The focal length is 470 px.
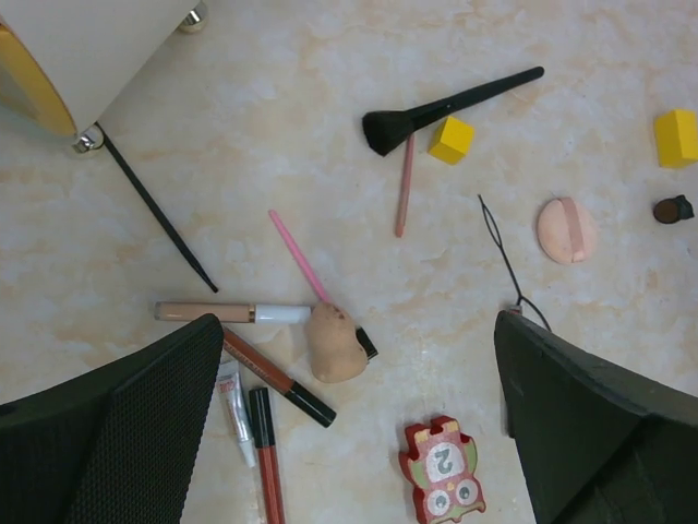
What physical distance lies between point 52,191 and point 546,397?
13.23 inches

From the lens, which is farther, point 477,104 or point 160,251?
point 477,104

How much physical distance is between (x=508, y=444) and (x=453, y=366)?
0.253ft

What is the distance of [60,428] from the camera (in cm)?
6.9

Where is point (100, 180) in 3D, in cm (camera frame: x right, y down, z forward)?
(-17.3, -5.7, 33.0)

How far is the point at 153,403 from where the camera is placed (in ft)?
0.327

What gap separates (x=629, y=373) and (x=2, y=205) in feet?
1.196

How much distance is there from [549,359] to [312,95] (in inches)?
12.77

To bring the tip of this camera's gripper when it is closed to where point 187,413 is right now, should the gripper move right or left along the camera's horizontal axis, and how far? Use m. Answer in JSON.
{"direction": "left", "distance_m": 0.043}

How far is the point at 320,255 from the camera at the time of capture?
35.8 cm

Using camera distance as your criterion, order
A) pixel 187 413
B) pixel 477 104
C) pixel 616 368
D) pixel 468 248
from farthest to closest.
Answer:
pixel 477 104 → pixel 468 248 → pixel 187 413 → pixel 616 368

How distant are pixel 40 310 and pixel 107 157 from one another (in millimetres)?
112

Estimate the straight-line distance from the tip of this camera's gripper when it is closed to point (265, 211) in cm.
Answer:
22.2

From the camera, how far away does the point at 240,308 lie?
0.328 metres

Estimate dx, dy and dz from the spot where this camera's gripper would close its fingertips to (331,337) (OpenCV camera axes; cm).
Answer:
(-1.5, 3.2, 16.8)

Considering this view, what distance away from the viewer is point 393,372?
35.7cm

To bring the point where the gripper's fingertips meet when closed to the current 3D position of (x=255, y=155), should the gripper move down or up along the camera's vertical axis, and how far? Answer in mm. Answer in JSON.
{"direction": "up", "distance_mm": 100}

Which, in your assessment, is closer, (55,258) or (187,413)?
(187,413)

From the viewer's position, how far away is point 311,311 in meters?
0.339

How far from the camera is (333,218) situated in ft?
1.200

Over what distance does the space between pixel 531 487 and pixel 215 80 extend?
1.137ft

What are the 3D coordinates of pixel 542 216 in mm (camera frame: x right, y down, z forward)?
(168, -39, 405)

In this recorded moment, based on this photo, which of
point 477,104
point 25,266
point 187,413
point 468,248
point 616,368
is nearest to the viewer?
point 616,368

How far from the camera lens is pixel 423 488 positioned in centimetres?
33.0

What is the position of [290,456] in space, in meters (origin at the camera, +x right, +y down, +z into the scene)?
(-0.041, 0.136, 0.330)

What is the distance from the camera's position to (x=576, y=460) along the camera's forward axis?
9.2 centimetres
